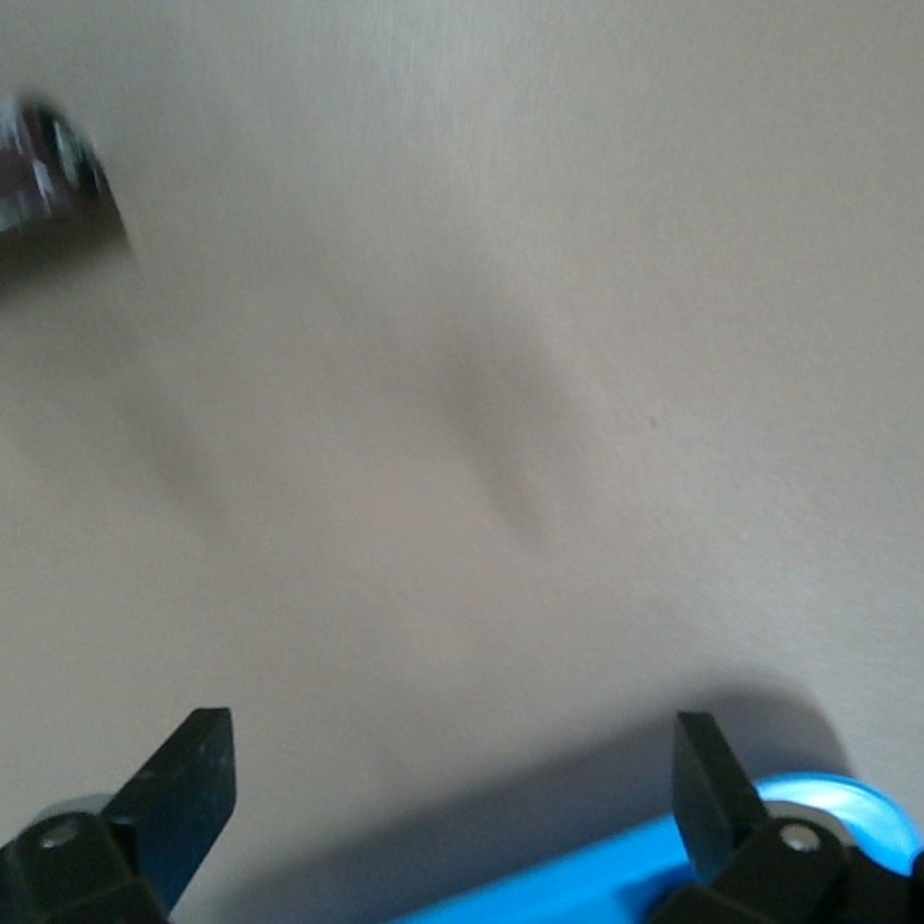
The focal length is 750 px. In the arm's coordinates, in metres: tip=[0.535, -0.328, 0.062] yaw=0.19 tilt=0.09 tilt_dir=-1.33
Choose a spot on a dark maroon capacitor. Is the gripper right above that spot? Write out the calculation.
Dark maroon capacitor: at (4, 174)
Going straight down, the gripper lands at: (466, 628)
Offset right in the image ~ -0.109 m
Offset up in the image ~ 0.132 m
Image right, in the arm's axes = (cos(yaw), sin(yaw)) = (cos(0.19), sin(0.19)) = (0.982, 0.189)
Image up, in the arm's axes = (-sin(yaw), cos(yaw)) = (-0.189, 0.982)
Move = offset right * image right + offset up * image up = -0.109 * (0.982, 0.189) + 0.132 * (-0.189, 0.982) = (-0.132, 0.109) m
Goal = tip + move = (0.535, -0.328) + (-0.132, 0.109) = (0.403, -0.219) m
Length of the move = sqrt((-0.132)**2 + 0.109**2) = 0.171 m
Lined up (within 0.02 m)? 0.171 >= 0.02, so no
